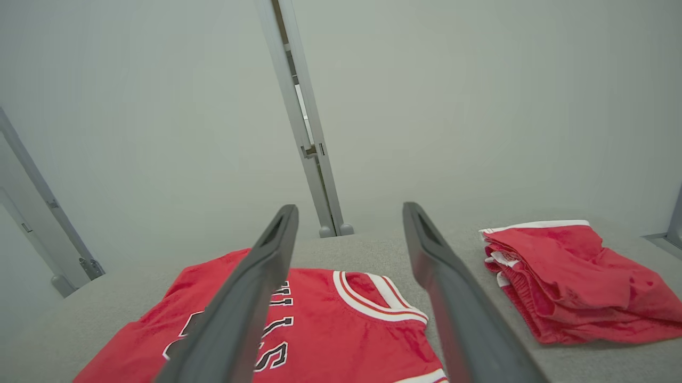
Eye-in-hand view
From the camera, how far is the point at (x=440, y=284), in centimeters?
7.3 centimeters
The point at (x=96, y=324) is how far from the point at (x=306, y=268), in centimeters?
35.0 centimeters
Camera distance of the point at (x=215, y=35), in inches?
26.0 inches
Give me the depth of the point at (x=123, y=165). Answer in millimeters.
836 millimeters
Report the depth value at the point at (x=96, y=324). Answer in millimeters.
406 millimeters
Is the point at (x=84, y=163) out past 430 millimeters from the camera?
yes
